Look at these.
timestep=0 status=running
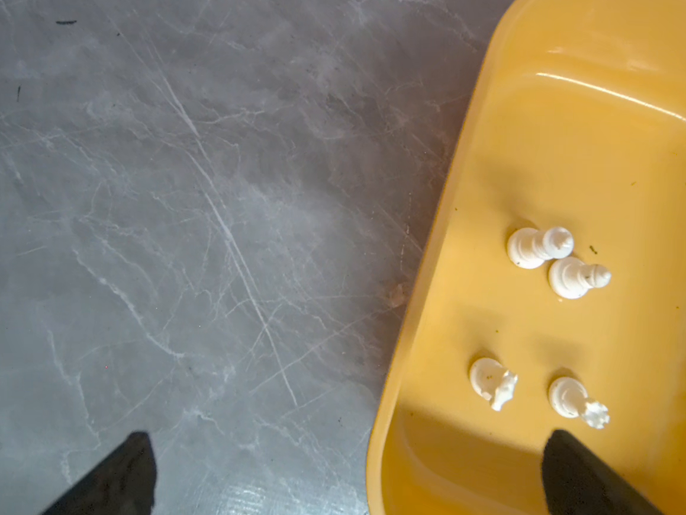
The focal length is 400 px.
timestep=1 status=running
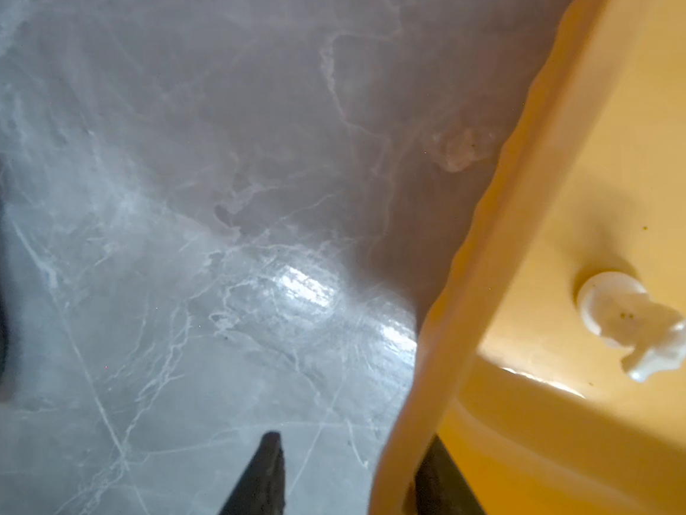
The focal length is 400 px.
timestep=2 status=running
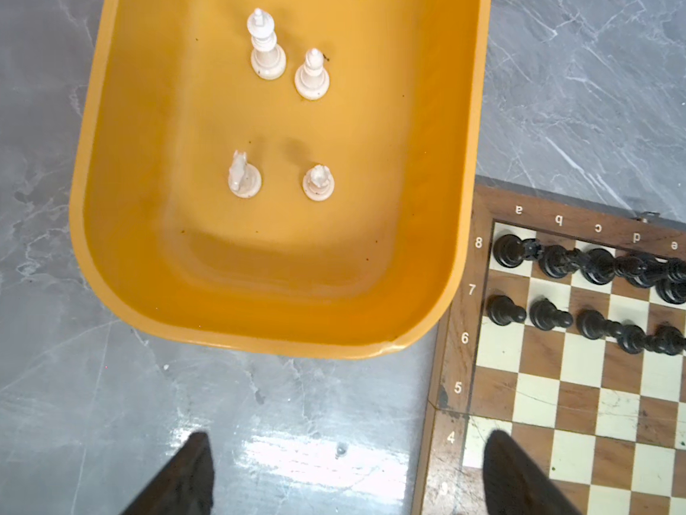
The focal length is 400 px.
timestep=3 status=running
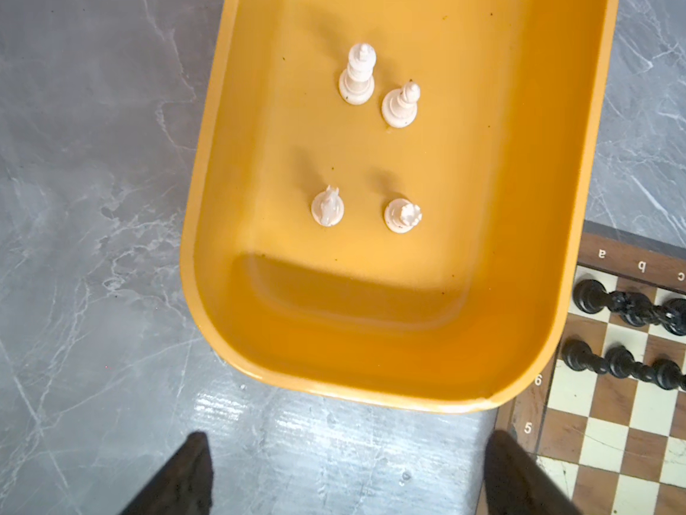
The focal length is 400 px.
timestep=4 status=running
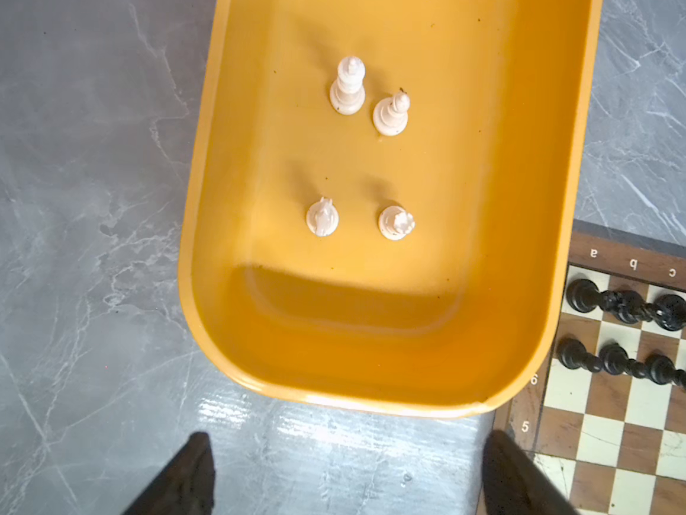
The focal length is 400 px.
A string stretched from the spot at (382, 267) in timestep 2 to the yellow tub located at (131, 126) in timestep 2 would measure 15 cm.
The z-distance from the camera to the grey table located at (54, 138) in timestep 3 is 22 cm.
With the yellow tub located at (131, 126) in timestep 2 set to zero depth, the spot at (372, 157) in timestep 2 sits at 5 cm.
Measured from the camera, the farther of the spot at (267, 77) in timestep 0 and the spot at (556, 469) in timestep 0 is the spot at (267, 77) in timestep 0.
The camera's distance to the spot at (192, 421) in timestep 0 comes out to 22 cm.
